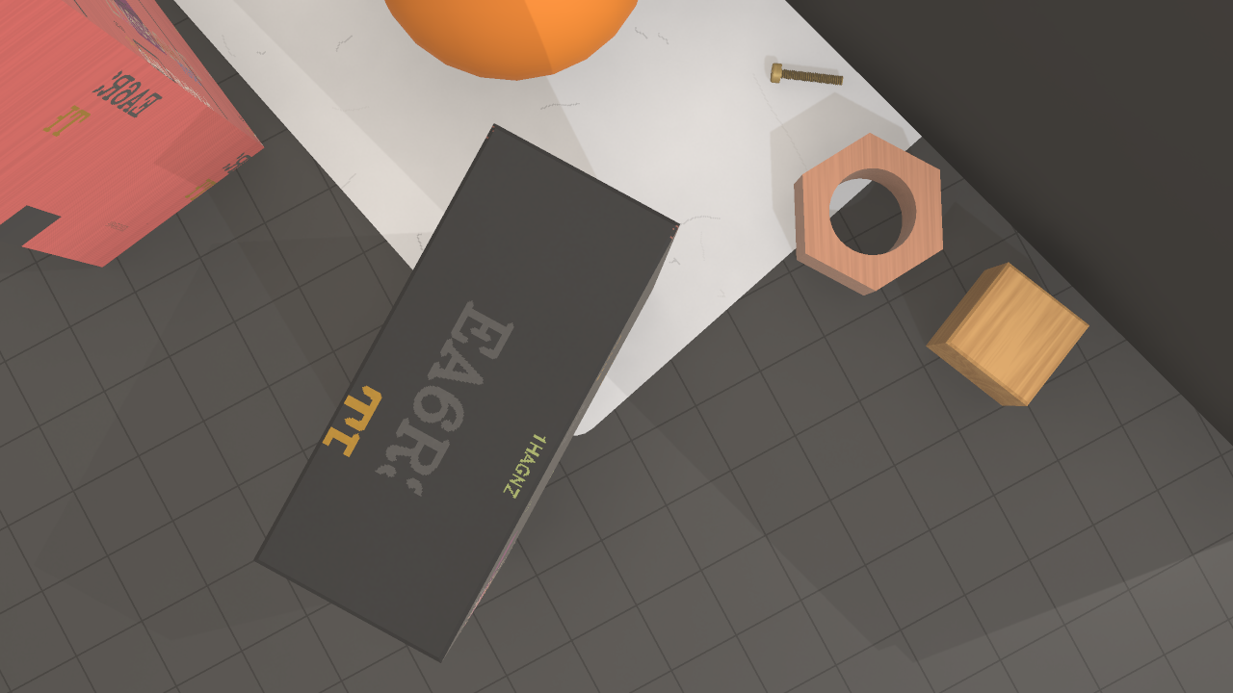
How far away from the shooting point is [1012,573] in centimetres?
44.3

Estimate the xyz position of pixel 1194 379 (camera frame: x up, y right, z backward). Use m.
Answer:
(-0.009, 0.161, -0.423)

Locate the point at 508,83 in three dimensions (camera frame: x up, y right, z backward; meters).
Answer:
(0.077, -0.032, -0.446)

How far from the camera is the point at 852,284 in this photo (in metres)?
0.434

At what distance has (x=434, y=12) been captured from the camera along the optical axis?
390 millimetres

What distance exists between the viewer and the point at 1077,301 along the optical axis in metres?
0.446

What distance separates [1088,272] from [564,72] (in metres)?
0.160

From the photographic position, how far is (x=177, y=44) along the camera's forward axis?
16.50 inches

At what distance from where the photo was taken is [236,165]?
17.41 inches

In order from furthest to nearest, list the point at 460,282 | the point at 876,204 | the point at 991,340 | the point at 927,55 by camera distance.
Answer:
the point at 876,204 → the point at 991,340 → the point at 927,55 → the point at 460,282

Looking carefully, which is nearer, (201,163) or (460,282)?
(460,282)

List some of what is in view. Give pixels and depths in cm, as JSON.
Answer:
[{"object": "bolt", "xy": [802, 76], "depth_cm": 44.3}, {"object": "box", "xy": [469, 394], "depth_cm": 27.4}]

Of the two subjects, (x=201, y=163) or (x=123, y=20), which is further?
(x=201, y=163)

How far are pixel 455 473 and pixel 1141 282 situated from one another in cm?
20.9

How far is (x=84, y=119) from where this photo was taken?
0.337 meters

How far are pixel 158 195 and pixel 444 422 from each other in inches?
7.19

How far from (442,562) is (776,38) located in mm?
231

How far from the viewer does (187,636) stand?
44.1 centimetres
